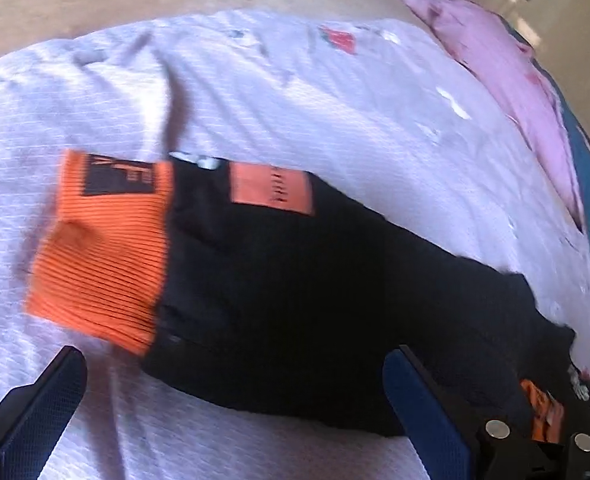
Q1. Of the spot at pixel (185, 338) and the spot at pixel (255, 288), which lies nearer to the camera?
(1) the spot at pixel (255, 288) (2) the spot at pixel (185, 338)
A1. (2)

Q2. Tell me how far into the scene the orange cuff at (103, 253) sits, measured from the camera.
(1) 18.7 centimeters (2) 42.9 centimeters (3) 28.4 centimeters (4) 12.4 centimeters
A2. (4)

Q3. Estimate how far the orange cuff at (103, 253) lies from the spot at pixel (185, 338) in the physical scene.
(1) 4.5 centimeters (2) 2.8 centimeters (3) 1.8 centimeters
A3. (1)

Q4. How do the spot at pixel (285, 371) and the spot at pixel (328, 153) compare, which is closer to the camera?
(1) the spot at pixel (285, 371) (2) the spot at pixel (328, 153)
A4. (1)

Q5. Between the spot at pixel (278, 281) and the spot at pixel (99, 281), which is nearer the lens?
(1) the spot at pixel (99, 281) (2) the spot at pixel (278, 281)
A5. (1)

